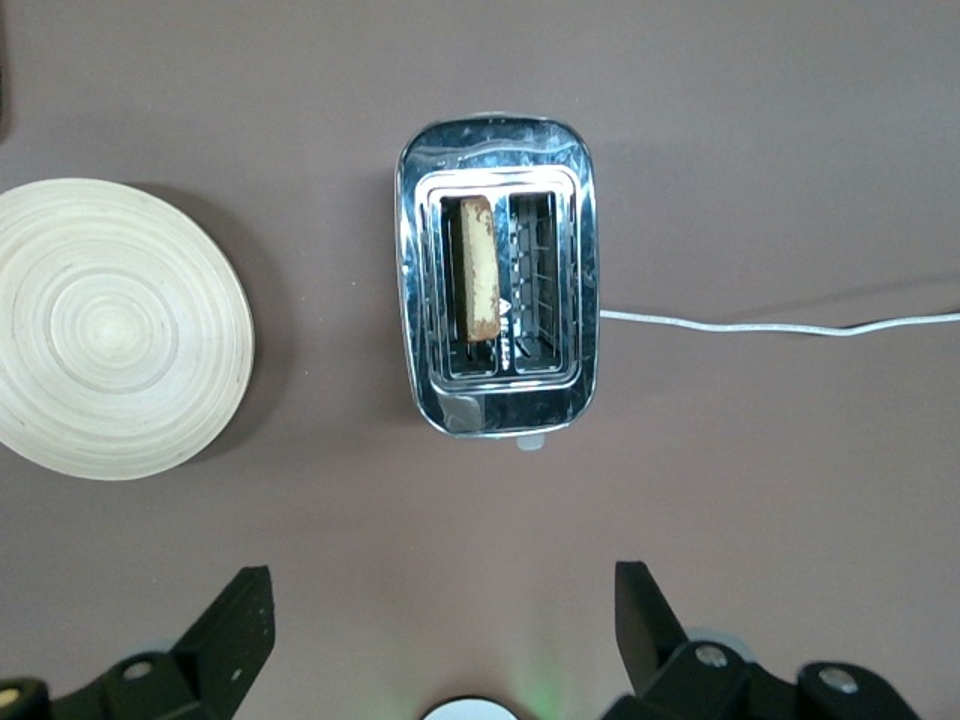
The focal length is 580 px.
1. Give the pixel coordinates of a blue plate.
I can't tell, because I don't see any blue plate.
2. At which pixel can you see the toaster, and how far away, in centimeters?
(495, 300), 40.6 cm
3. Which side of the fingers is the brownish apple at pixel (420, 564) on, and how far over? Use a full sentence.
This image doesn't seem to have a brownish apple in it.
